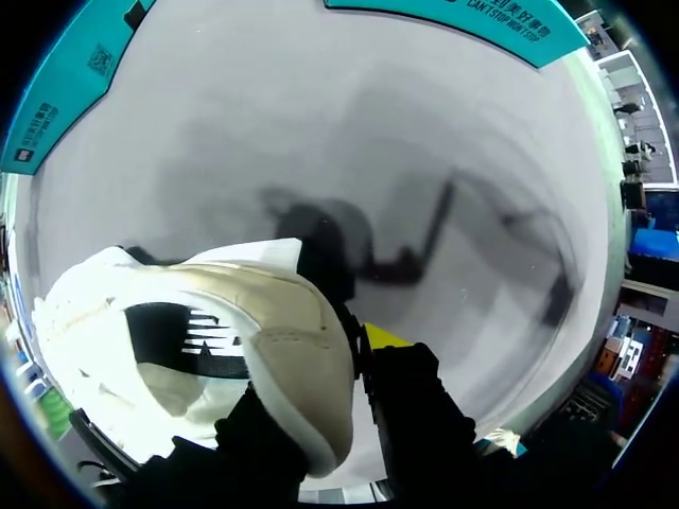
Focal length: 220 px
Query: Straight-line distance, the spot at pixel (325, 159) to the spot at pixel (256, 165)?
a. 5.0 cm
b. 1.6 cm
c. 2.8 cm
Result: a.
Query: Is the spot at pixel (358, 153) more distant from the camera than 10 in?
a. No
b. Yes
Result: a.
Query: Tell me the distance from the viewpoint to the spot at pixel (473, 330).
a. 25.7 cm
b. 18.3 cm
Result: b.
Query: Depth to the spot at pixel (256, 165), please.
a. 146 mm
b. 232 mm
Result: a.
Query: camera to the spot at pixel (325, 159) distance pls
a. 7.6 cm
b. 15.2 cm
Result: b.
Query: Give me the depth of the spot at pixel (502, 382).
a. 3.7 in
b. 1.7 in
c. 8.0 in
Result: c.
